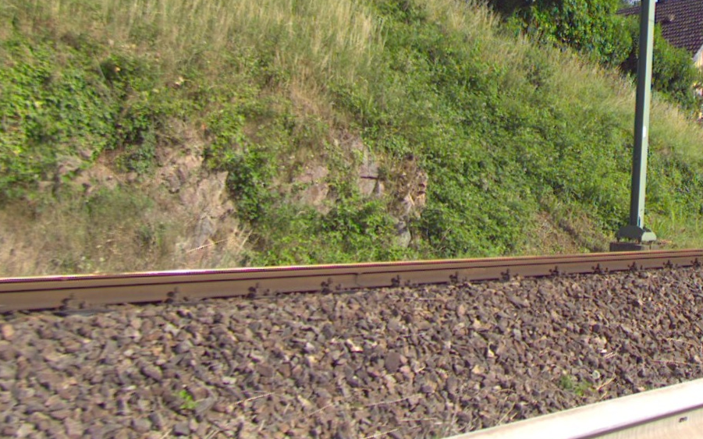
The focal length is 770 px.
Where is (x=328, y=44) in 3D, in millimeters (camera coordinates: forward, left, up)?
(13015, 342, 2772)

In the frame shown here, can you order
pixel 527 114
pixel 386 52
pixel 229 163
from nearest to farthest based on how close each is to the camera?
pixel 229 163
pixel 386 52
pixel 527 114

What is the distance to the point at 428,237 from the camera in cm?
1216

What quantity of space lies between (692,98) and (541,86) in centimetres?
1437

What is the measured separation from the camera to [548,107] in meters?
18.1

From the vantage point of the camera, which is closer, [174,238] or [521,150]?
[174,238]

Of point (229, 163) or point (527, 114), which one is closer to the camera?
point (229, 163)

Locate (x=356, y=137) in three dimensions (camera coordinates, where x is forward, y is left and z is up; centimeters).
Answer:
(1208, -11, 121)

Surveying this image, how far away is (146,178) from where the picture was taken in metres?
10.3

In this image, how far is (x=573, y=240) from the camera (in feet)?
48.3

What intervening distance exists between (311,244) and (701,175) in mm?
16612

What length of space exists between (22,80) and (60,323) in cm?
590

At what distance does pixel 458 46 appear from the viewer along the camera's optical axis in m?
18.1

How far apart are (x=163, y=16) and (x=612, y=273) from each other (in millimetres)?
7131

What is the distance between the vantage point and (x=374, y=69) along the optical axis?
43.6 feet

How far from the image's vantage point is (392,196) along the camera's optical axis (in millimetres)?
12092

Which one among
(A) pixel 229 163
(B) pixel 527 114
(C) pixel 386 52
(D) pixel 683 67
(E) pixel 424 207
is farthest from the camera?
(D) pixel 683 67

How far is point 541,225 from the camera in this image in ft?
48.1

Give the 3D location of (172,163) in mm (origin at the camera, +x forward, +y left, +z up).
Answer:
(10525, 2233, 693)

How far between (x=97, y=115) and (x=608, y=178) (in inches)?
446

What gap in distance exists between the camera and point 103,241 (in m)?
9.45

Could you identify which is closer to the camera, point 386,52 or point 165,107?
point 165,107

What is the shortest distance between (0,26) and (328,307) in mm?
6410
